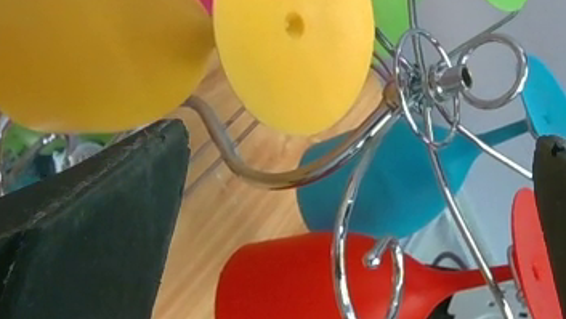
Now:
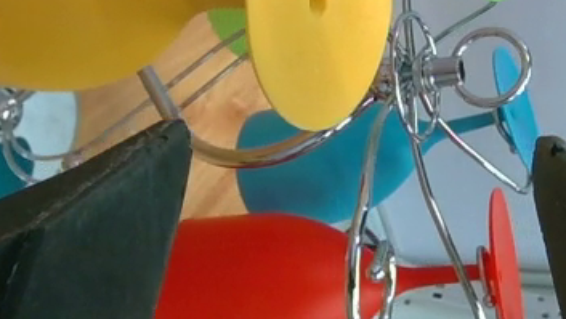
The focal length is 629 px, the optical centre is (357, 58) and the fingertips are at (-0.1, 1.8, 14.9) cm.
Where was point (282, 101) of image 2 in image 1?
[260, 113]
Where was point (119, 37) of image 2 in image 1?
[146, 79]
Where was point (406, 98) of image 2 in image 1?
[419, 109]
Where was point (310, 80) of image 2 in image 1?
[291, 95]
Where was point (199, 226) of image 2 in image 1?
[258, 247]
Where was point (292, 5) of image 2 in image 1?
[266, 31]
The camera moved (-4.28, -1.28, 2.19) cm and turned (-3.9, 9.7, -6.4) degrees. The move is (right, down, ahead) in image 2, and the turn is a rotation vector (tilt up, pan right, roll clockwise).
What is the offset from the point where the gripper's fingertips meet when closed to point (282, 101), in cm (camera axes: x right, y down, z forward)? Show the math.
Match in image 1: (260, 113)
Lens distortion: small
Corrected for the turn = (260, 113) rotated by (3.9, -9.7, 6.4) degrees = (144, 54)
Shift in x = 144 - 282 = -138 px
Pixels from centre = 144 - 357 = -213 px
Depth = (focal length * move right - pixels from centre * move ahead) / shift = (629 * (-4.28) - (-213) * 2.19) / (-138) = (-2692.12 - (-466.47)) / (-138) = -2225.65 / (-138) = 16.1 cm
Right of the camera = (x - centre x) * depth / focal length = (282 - 357) * 16.1 / 629 = -1.9 cm
Down from the camera = (y - centre y) * depth / focal length = (101 - 58) * 16.1 / 629 = 1.1 cm
Offset = (right, down, depth) - fingertips = (-1.9, 1.1, 16.1) - (-0.1, 1.8, 14.9) = (-1.8, -0.7, 1.2) cm
Would closing now pinch that exact spot? maybe
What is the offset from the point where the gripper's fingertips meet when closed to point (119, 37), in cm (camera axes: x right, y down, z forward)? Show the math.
Match in image 1: (146, 79)
Lens distortion: small
Corrected for the turn = (146, 79) rotated by (3.9, -9.7, 6.4) degrees = (20, 4)
Shift in x = 20 - 119 = -99 px
Pixels from centre = 20 - 357 = -337 px
Depth = (focal length * move right - pixels from centre * move ahead) / shift = (629 * (-4.28) - (-337) * 2.19) / (-99) = (-2692.12 - (-738.03)) / (-99) = -1954.09 / (-99) = 19.7 cm
Right of the camera = (x - centre x) * depth / focal length = (119 - 357) * 19.7 / 629 = -7.5 cm
Down from the camera = (y - centre y) * depth / focal length = (37 - 58) * 19.7 / 629 = -0.7 cm
Offset = (right, down, depth) - fingertips = (-7.5, -0.7, 19.7) - (-0.1, 1.8, 14.9) = (-7.4, -2.5, 4.8) cm
Would closing now pinch that exact spot? no
